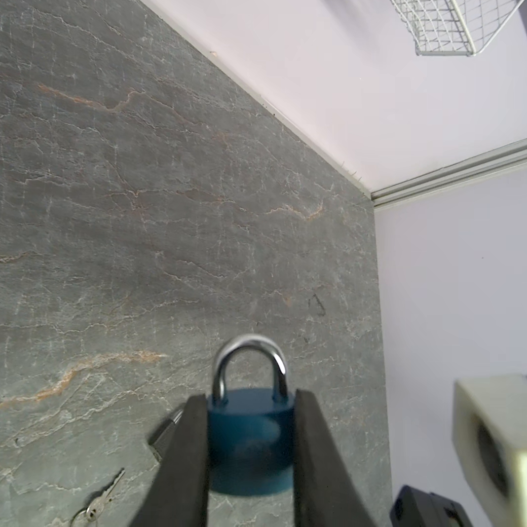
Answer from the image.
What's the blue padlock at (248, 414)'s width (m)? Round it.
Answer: Something like 0.02m.
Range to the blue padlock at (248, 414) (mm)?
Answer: The camera is 81mm from the blue padlock at (248, 414).
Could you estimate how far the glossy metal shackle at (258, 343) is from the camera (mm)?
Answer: 90mm, roughly.
